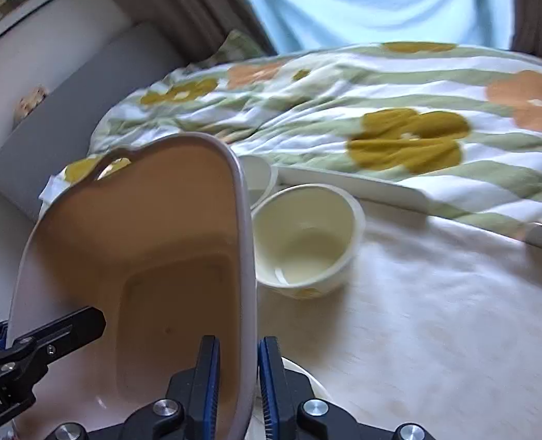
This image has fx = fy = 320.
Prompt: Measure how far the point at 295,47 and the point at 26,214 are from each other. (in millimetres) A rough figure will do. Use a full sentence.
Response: The 3D distance between the point at 295,47 and the point at 26,214 comes to 1309 millimeters.

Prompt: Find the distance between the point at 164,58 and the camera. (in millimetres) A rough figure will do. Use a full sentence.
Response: Relative to the camera, the point at 164,58 sits at a depth of 1316 millimeters.

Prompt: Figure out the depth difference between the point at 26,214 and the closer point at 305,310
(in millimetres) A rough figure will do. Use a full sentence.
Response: The distance from the camera to the point at 26,214 exceeds that to the point at 305,310 by 578 millimeters.

